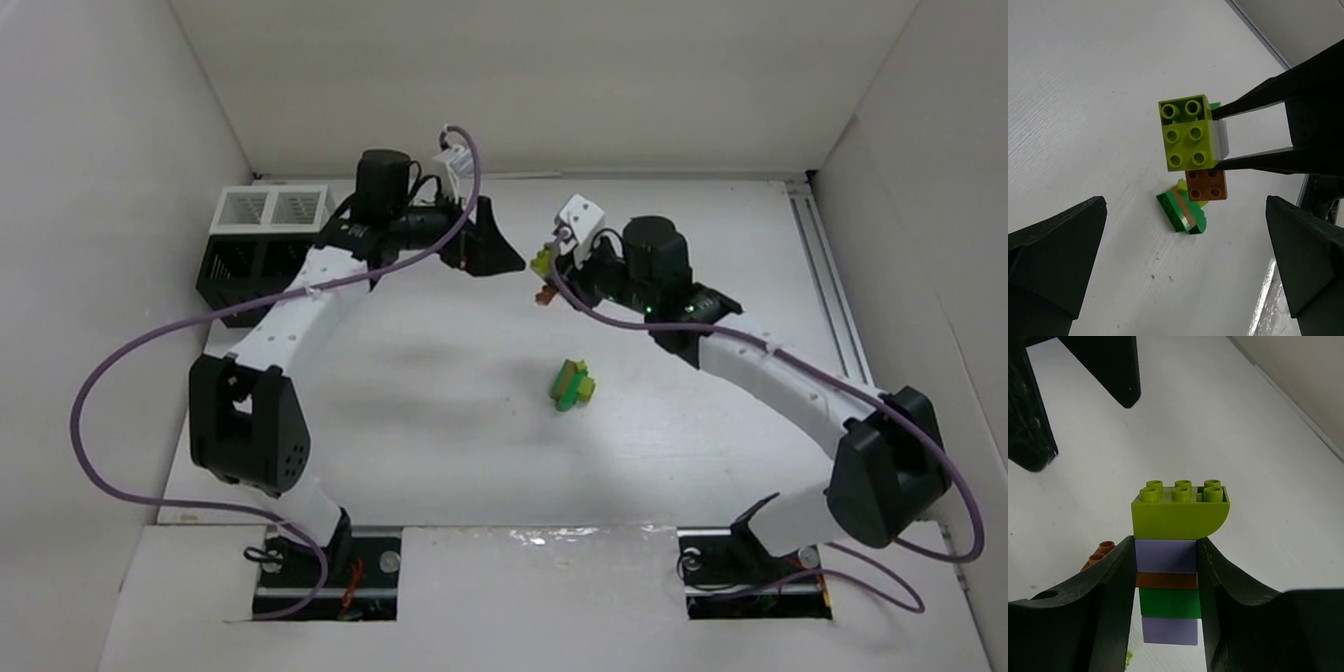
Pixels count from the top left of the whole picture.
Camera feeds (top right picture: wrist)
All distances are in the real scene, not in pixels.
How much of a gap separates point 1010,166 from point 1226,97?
0.379m

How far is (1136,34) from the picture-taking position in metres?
0.462

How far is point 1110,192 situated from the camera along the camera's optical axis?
1.231 feet

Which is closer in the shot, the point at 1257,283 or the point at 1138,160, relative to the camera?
the point at 1138,160

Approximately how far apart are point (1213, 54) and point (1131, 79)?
20.0 cm

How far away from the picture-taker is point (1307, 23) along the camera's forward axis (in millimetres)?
632

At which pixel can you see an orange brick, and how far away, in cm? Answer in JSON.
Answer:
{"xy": [1205, 186], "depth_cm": 21.8}

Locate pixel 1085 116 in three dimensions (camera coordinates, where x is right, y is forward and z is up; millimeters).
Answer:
(-124, 385, 71)

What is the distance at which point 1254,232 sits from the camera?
48.1 centimetres

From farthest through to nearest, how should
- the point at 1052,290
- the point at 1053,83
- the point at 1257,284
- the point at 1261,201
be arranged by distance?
the point at 1261,201, the point at 1257,284, the point at 1053,83, the point at 1052,290

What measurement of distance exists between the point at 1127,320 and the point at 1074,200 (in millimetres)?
164

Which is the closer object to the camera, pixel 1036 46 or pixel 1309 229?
pixel 1309 229

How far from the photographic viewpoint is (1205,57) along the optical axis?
1.736 ft

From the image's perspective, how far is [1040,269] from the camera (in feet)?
0.302

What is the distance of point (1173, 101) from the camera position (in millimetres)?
178

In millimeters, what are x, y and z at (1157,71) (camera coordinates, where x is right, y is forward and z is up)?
(-31, 465, 162)

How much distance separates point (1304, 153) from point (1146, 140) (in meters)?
0.285

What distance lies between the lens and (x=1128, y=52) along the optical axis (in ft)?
1.461
